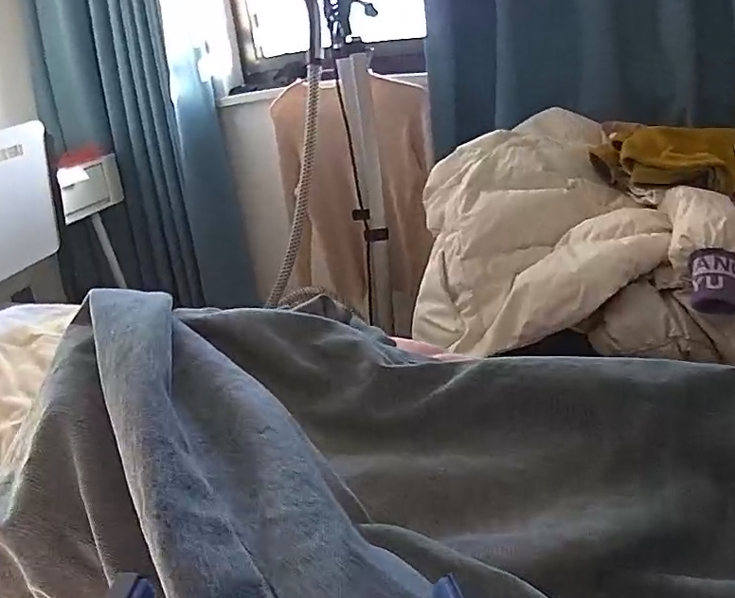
distance camera to the point at x=488, y=265 ... 904 millimetres.
depth at the point at x=449, y=201 ... 998 millimetres.
depth separation the point at x=472, y=97 to the point at x=242, y=149 ... 366 millimetres.
closer: the point at x=186, y=507 or the point at x=33, y=332 ... The point at x=186, y=507.
